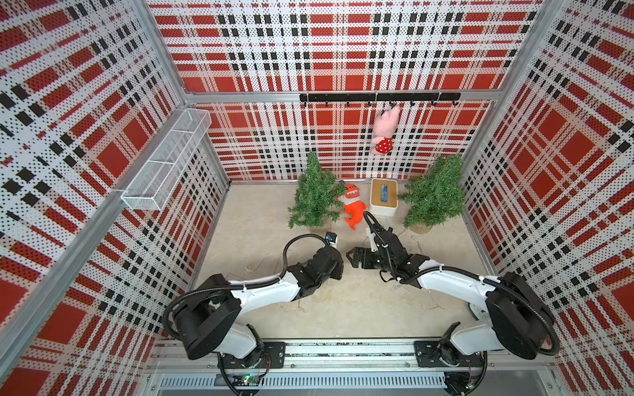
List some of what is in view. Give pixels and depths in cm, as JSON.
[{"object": "white wooden tissue box", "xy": [384, 201], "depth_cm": 108.9}]
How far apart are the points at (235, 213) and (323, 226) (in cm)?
43.7
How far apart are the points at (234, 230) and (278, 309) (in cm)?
41.6
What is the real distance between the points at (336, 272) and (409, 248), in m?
0.37
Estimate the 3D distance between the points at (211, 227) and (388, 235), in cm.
84.8
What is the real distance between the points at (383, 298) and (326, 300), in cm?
20.6
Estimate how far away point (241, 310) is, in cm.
44.3
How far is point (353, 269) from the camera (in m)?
0.93
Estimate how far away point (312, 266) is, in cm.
66.3
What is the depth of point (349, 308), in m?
0.84
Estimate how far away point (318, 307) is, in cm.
84.8
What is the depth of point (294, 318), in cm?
81.5
